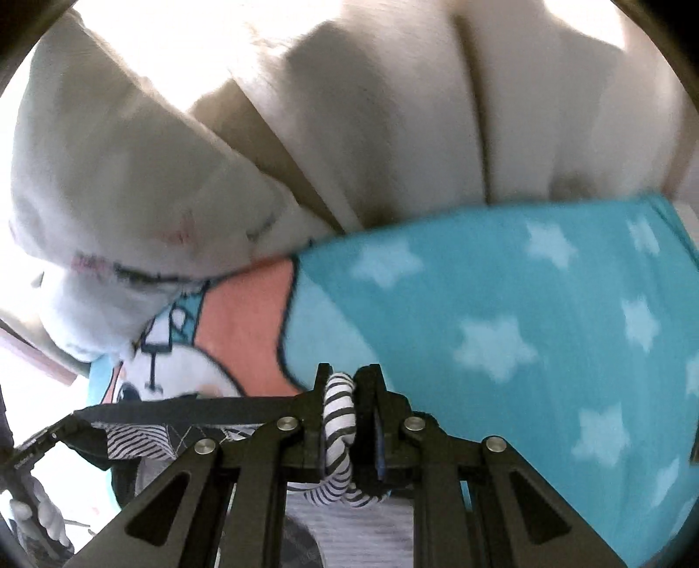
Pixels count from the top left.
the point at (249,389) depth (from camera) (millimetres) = 223
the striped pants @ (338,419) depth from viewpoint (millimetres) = 82
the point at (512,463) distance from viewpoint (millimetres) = 53
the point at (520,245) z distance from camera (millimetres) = 192
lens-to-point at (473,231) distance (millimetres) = 214
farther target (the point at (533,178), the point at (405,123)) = point at (533,178)
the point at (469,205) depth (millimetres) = 228
